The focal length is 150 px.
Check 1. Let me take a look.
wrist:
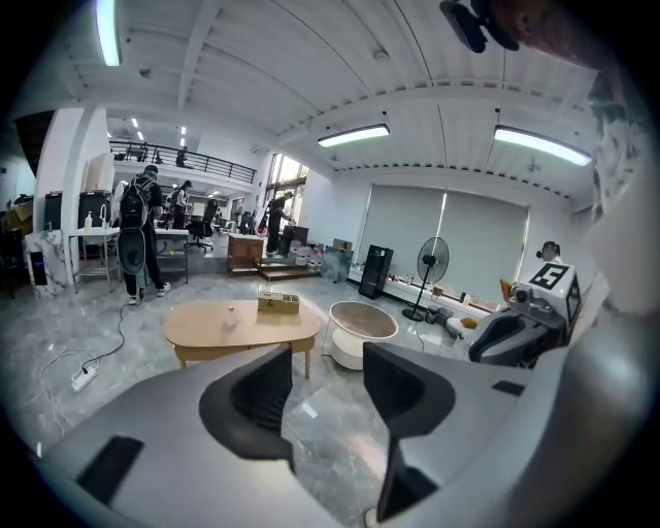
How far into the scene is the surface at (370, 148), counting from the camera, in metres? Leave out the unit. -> 2.79
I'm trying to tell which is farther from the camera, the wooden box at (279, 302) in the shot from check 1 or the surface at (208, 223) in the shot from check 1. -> surface at (208, 223) in the shot from check 1
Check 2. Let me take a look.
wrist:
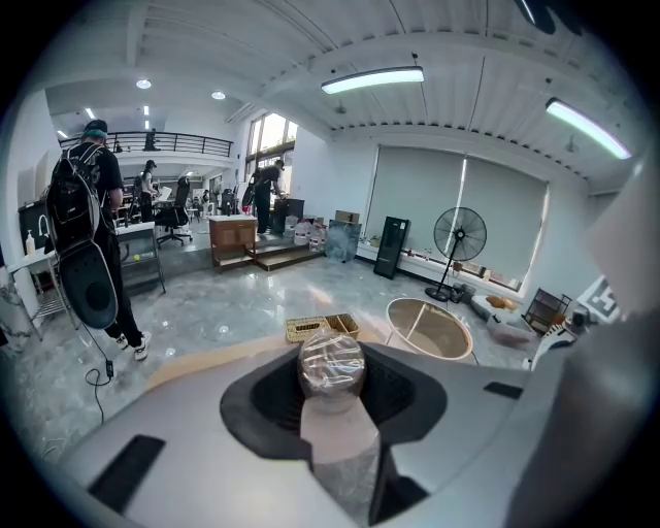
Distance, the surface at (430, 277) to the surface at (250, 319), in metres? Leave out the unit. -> 3.22
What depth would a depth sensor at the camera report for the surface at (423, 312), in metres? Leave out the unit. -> 1.19
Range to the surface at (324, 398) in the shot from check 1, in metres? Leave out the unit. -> 0.97
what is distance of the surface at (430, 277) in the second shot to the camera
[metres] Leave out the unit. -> 2.88
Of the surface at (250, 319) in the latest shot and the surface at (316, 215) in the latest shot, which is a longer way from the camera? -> surface at (316, 215) in the latest shot
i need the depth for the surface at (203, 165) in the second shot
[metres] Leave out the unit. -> 5.60
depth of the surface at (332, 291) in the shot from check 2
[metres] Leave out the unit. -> 2.16
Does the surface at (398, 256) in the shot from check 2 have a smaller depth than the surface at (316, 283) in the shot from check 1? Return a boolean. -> true
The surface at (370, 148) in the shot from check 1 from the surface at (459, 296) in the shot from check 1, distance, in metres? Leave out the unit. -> 3.69
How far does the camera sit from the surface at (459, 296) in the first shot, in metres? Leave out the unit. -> 2.78
